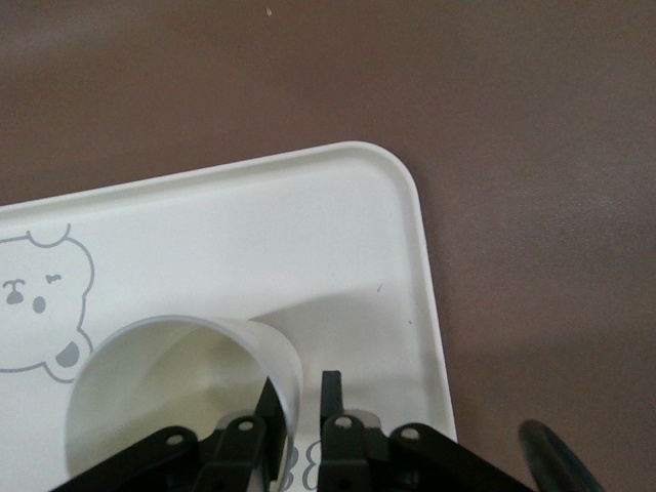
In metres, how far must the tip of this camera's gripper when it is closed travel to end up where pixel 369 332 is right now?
0.051

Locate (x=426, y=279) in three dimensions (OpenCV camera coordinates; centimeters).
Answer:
(4.7, 1.6, 19.5)

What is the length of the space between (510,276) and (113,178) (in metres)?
0.226

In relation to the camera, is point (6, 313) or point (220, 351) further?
point (6, 313)

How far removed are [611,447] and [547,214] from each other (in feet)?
0.374

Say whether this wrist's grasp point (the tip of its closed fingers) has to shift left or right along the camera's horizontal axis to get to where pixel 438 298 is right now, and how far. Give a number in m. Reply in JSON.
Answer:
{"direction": "right", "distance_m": 0.065}

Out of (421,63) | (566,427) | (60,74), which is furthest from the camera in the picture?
(60,74)

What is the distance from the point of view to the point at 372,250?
0.668 feet

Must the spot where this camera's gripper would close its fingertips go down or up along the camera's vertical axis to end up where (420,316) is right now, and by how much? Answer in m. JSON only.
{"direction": "up", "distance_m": 0.026}

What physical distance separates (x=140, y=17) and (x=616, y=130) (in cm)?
27.1

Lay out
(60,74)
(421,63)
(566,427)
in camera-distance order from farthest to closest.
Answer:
1. (60,74)
2. (421,63)
3. (566,427)

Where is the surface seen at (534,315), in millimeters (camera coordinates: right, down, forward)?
(101, 33, 194)

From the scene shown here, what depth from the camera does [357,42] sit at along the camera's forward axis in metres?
0.217

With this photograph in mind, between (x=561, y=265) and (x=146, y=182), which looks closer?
(x=561, y=265)

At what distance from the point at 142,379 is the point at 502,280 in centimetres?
17.3

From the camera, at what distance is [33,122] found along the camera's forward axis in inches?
9.42

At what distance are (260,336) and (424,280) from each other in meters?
0.084

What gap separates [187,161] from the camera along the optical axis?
0.224 m

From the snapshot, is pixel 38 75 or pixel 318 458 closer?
pixel 318 458

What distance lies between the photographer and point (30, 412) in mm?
224

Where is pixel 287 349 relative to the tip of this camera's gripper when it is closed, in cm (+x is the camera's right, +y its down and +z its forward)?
(-1.0, -1.1, 2.6)

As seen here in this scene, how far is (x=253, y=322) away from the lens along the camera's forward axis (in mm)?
205

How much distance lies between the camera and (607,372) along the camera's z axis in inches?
7.41

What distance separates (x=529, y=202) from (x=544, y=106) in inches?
2.00

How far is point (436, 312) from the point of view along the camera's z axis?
19.3 centimetres

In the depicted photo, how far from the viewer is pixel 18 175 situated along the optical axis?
23.8 cm

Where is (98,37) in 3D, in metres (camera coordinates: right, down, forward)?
(-0.140, -0.127, 0.238)
